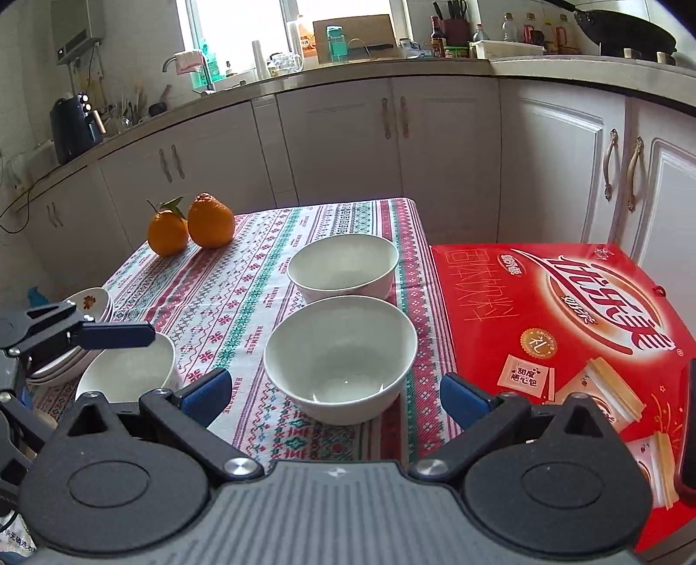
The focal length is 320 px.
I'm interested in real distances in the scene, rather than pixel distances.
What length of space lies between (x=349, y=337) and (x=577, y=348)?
9.01 inches

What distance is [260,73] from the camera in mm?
1203

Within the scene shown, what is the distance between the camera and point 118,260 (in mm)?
1342

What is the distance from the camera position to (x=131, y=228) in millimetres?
1235

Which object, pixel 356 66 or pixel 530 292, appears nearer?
pixel 530 292

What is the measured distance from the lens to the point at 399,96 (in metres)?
0.90

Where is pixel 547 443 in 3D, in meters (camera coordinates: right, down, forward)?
(0.046, 0.032, 0.055)

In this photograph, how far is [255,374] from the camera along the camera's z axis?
287mm

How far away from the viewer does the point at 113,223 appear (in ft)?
3.99

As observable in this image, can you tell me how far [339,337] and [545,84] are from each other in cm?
82.7

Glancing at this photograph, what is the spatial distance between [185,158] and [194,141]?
0.256 feet

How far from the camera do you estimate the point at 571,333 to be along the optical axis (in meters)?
0.27

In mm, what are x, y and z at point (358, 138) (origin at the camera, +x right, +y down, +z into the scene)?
(73, -543, 1006)

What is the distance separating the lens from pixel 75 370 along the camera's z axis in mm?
283

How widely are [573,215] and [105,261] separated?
190.7cm

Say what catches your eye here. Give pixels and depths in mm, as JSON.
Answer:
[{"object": "patterned woven cloth", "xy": [235, 296], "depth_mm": 397}]

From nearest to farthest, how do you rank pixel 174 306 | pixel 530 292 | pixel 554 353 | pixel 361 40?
pixel 554 353 → pixel 530 292 → pixel 174 306 → pixel 361 40

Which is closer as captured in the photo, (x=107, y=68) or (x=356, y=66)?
(x=356, y=66)
